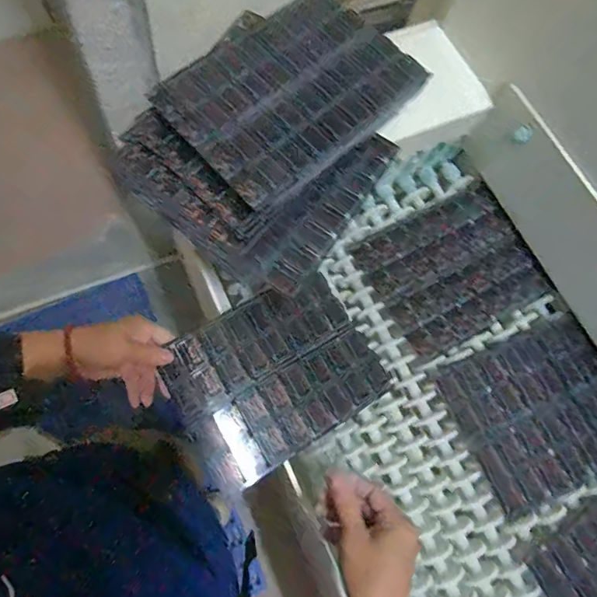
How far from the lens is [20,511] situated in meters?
0.394

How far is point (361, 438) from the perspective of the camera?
0.534 meters

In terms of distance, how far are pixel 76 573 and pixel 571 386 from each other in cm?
57.9

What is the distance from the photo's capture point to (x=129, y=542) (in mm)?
429

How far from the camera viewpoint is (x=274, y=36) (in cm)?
46.9

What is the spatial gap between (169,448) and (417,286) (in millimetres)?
361

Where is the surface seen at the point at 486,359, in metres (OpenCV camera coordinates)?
(0.226, 0.073, 0.584)

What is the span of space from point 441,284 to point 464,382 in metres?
0.124

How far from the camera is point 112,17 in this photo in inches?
24.95

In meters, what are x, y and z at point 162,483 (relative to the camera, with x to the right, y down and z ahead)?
(-0.143, 0.190, 0.454)

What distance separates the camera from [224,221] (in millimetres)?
442

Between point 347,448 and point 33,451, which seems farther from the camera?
point 347,448

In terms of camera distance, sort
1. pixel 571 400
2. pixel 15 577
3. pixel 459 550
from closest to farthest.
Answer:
pixel 15 577 → pixel 459 550 → pixel 571 400

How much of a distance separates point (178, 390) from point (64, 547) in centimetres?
17.6

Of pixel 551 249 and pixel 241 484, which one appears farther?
pixel 551 249

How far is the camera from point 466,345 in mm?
586

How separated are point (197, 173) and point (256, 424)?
0.277 metres

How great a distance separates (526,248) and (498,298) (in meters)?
0.089

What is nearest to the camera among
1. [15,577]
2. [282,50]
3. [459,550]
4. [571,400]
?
[15,577]

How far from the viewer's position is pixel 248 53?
18.02 inches

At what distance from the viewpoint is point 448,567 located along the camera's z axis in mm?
509

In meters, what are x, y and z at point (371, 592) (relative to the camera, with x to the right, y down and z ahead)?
(0.053, 0.226, 0.365)

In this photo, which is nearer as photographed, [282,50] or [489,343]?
[282,50]
